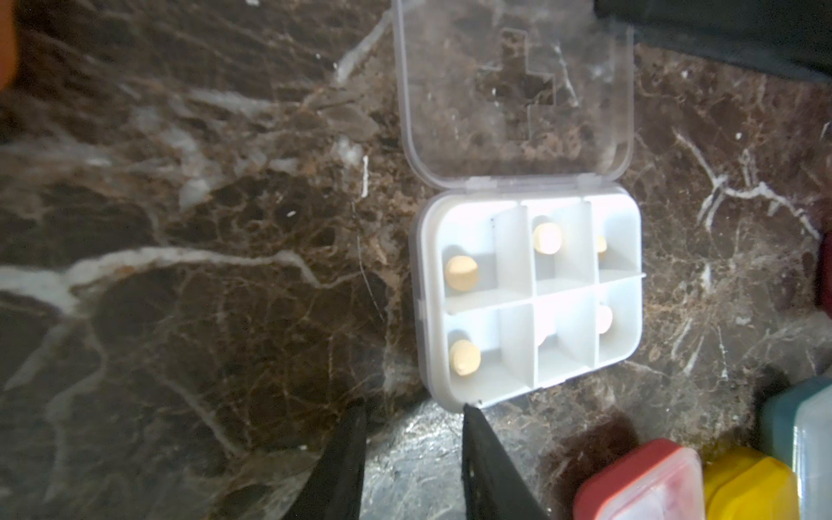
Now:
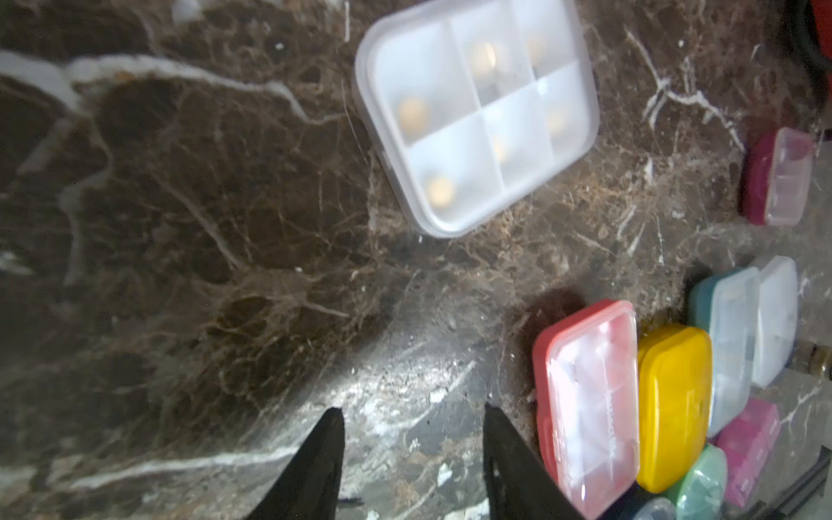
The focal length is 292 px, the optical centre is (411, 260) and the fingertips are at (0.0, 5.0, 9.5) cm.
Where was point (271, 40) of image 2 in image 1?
[282, 208]
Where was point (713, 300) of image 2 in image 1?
[795, 426]
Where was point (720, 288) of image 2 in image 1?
[804, 412]
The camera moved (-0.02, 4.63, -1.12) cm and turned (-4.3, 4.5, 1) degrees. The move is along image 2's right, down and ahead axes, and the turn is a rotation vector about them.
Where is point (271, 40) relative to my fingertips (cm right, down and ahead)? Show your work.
Match in image 1: (282, 208)
Lens distortion: small
Without the rotation = (282, 208) rotated by (4.3, -4.5, -1) degrees = (250, 185)
Shift in y = 185 - 40 = 145 px
Pixels from centre = 185 - 260 = -75 px
Depth = (focal length * move down - pixels from centre * move ahead) / shift = (292 * 4.63 - (-75) * (-1.12)) / 145 = (1351.96 - 84) / 145 = 1267.96 / 145 = 8.7 cm
Right of the camera: about -4.2 cm
Down from the camera: about -6.2 cm
Offset = (right, down, depth) - fingertips = (-4.2, -6.2, 8.7) - (0.0, 5.0, 9.5) = (-4.2, -11.2, -0.8) cm
Between the fingers? no
